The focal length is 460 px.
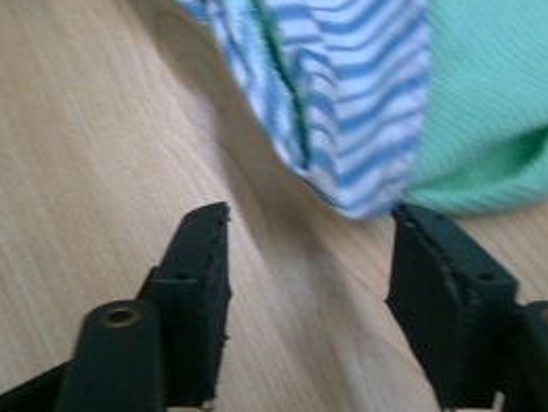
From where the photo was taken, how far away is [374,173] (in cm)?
11.2

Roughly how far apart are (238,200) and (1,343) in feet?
0.247

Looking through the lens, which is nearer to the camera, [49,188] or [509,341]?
[509,341]

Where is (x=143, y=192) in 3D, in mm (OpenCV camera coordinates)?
(-39, -4, 137)

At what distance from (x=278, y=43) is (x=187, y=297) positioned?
7.8cm

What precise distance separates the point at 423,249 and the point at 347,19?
0.282ft

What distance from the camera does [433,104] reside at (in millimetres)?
146

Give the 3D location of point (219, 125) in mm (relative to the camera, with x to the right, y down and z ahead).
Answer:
(-18, -26, 147)

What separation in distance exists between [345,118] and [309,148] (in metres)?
0.018

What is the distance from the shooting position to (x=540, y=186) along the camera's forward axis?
0.465 feet

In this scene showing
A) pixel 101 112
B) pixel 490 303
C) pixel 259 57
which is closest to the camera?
pixel 490 303

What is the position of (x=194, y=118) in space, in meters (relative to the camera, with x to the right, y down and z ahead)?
(-0.026, -0.028, 0.147)

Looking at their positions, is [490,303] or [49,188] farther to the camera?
[49,188]

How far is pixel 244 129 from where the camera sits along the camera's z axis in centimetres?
14.8

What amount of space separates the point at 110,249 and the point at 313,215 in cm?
6.1

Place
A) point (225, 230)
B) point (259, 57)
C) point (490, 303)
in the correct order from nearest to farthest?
point (490, 303), point (225, 230), point (259, 57)

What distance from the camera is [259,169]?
14.4cm

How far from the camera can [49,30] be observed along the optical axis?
0.503ft

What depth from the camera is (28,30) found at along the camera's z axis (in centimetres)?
15.2

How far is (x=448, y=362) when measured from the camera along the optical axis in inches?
2.95

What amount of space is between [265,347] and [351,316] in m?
0.026

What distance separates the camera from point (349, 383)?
4.92 inches

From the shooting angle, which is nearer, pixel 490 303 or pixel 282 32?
pixel 490 303
